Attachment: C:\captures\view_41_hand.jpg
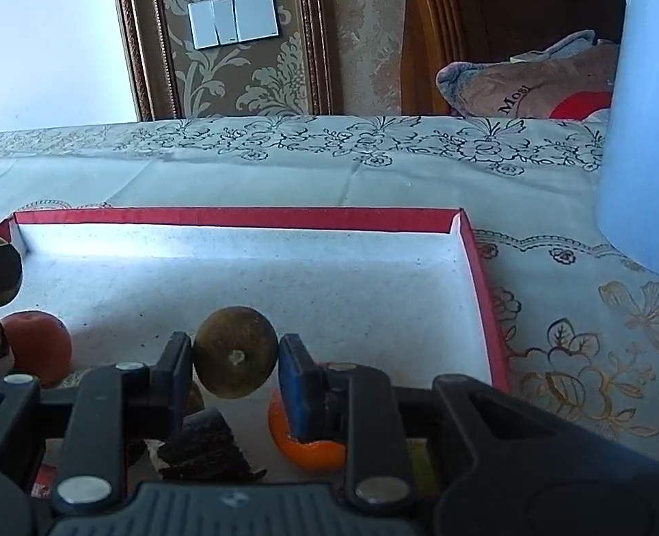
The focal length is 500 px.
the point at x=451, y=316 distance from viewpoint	26.5cm.
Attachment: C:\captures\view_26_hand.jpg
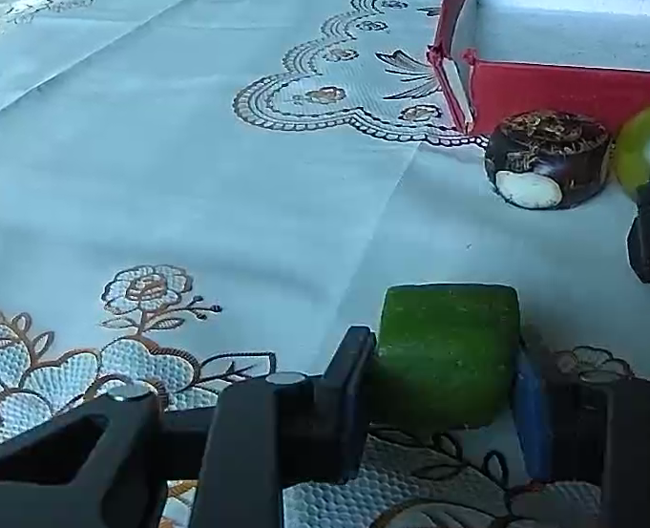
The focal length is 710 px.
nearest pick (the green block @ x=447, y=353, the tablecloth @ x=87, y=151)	The green block.
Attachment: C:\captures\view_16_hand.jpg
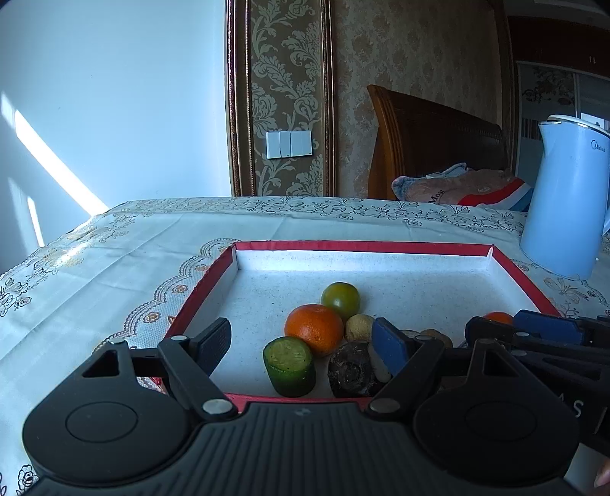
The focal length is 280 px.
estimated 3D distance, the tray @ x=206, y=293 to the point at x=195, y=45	83.3cm.
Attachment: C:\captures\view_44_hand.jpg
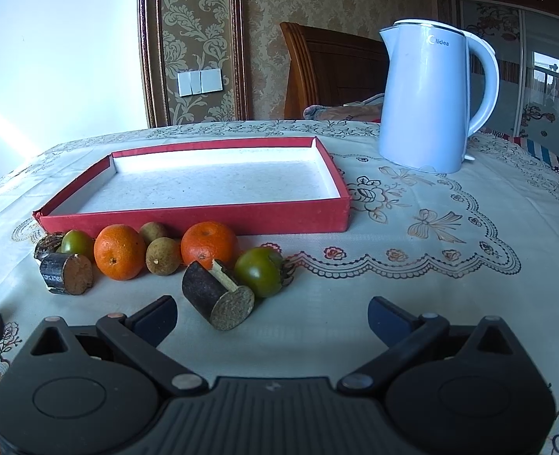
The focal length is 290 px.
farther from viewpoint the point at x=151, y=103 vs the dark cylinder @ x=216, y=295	The point at x=151, y=103.
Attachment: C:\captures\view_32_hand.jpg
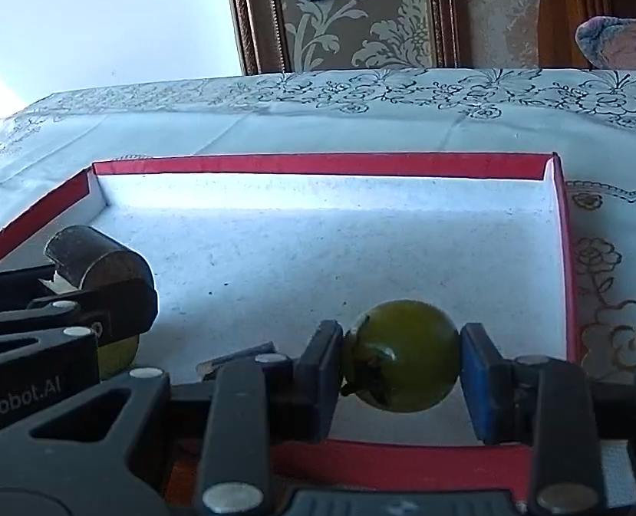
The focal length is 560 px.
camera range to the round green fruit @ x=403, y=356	13.1cm.
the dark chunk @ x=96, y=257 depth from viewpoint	18.9cm.
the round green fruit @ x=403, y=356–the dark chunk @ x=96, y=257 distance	11.5cm.
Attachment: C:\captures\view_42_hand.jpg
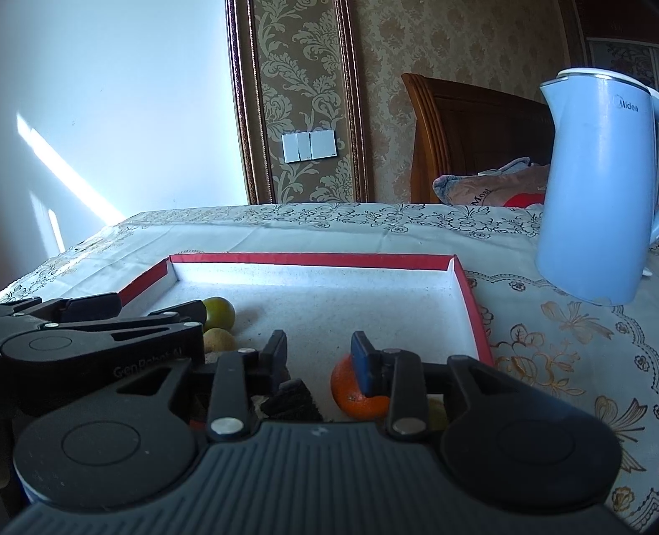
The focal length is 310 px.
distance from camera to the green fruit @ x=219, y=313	23.7cm.
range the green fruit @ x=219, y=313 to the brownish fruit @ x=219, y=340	3.4cm.
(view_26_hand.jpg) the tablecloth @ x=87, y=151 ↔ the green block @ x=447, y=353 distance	19.6cm.
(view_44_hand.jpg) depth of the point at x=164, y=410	4.5cm.
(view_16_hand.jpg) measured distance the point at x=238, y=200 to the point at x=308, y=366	50.2cm.
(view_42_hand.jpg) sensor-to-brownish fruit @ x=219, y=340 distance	20.9cm.
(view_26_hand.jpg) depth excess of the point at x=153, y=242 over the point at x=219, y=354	4.6cm.
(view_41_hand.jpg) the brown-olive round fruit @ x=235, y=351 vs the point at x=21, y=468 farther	The brown-olive round fruit @ x=235, y=351.
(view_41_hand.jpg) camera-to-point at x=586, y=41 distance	129.2cm.
